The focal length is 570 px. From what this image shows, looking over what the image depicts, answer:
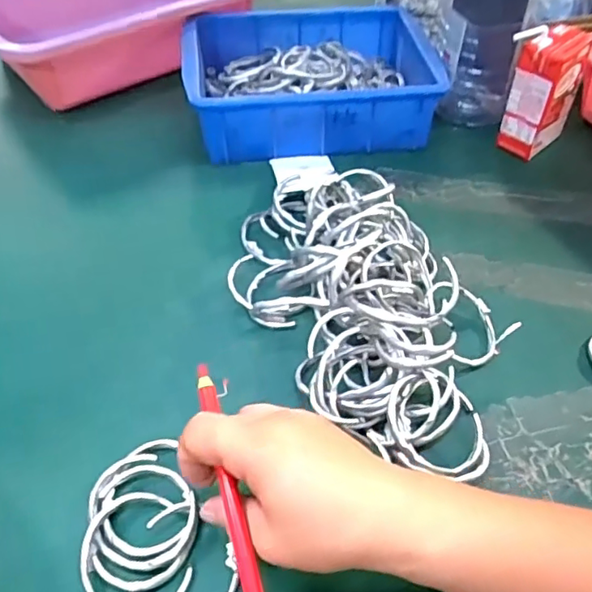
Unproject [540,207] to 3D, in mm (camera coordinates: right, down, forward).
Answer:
(229, -83, 514)

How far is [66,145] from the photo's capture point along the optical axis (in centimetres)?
59.0

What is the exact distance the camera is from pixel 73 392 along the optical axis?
40.7 centimetres

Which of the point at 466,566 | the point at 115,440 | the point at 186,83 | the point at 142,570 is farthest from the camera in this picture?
the point at 186,83

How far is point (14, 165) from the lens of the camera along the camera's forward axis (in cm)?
57.4

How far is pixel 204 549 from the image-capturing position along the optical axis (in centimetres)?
32.5

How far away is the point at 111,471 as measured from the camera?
1.141 ft

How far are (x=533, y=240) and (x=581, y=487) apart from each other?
0.224m

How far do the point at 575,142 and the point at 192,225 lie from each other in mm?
397

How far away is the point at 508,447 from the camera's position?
1.191 feet

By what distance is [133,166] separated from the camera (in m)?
0.569

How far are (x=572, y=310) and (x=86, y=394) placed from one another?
36.8 centimetres

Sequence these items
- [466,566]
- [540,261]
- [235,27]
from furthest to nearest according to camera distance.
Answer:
[235,27]
[540,261]
[466,566]

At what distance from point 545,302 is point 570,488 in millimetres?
150

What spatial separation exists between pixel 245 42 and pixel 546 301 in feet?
1.370

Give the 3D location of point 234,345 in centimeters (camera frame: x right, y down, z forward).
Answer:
(-4.4, 3.7, 42.1)

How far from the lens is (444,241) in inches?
19.09

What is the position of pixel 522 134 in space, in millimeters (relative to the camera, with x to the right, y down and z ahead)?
(219, -157, 532)

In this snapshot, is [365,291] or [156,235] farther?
[156,235]

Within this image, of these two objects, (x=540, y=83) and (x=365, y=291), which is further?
(x=540, y=83)

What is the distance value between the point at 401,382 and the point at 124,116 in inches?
17.01

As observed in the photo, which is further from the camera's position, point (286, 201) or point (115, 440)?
point (286, 201)

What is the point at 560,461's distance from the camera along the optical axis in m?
0.353
